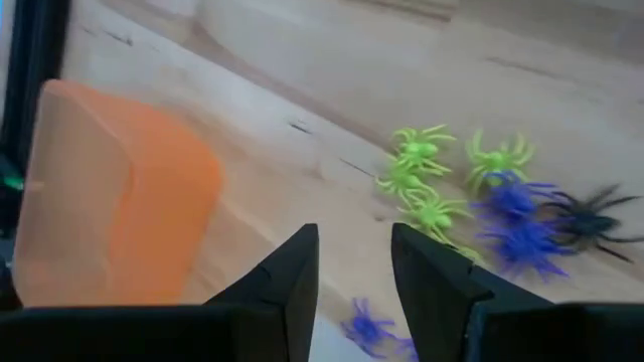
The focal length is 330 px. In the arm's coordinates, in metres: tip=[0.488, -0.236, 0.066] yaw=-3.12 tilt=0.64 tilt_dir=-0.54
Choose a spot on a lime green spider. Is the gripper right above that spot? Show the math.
Lime green spider: pixel (400, 182)
Where the gripper would land: (418, 213)
Gap right in the picture: about -0.010 m
Gap up in the picture: about 0.015 m
Picture right, in the arm's axes = (cos(yaw), sin(yaw)) = (cos(-3.12), sin(-3.12)) = (-1.000, -0.022)
Picture up, in the arm's axes = (-sin(yaw), cos(yaw)) = (0.022, -1.000)
Move = gap right * picture right + gap up * picture up = -0.010 * (-1.000, -0.022) + 0.015 * (0.022, -1.000) = (0.010, -0.015) m
Goal = tip + move = (0.488, -0.236) + (0.010, -0.015) = (0.498, -0.251) m
Length of the move = sqrt(0.010^2 + (-0.015)^2) = 0.018 m
Lined up (within 0.02 m)? 0.018 < 0.02, so yes
